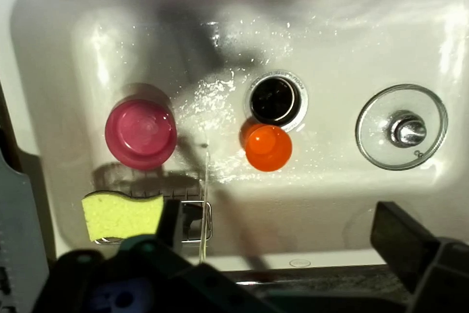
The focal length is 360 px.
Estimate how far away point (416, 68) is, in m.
0.606
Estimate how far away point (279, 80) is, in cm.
62.2
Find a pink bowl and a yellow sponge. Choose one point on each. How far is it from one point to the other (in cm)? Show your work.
Pink bowl: pixel (140, 126), depth ≈ 61.1 cm
Yellow sponge: pixel (123, 216), depth ≈ 51.3 cm
Difference in the image plane ≈ 14.3 cm
Depth difference = 61.1 − 51.3 = 9.8 cm
Total distance = √(difference in the image plane² + depth difference²) = √(14.3² + 9.8²) = 17.3 cm
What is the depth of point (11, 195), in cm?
41.6
